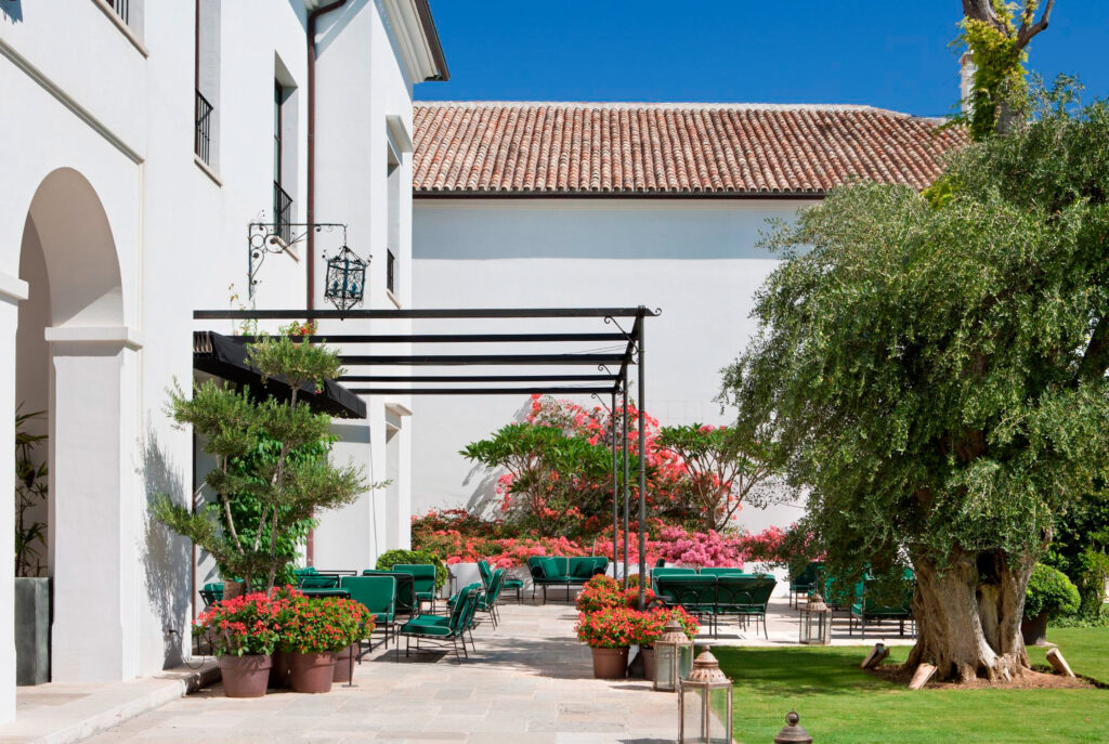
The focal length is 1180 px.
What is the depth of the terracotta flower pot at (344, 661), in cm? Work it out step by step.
Endpoints: (353, 643), (349, 684)
Real size ≈ 39.2 cm
Apparent size = √((353 - 349)² + (684 - 643)²) = 41 px
Depth = focal length · real size / apparent size = 1180 · 39.2 / 41 = 1128.2 cm
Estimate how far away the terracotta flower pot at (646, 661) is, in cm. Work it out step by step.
Endpoints: (647, 647), (651, 682)
Real size ≈ 35.8 cm
Apparent size = √((651 - 647)² + (682 - 647)²) = 35 px
Depth = focal length · real size / apparent size = 1180 · 35.8 / 35 = 1207.0 cm
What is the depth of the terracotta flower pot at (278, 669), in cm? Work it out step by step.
Endpoints: (281, 651), (277, 688)
Real size ≈ 33.7 cm
Apparent size = √((281 - 277)² + (688 - 651)²) = 37 px
Depth = focal length · real size / apparent size = 1180 · 33.7 / 37 = 1074.8 cm
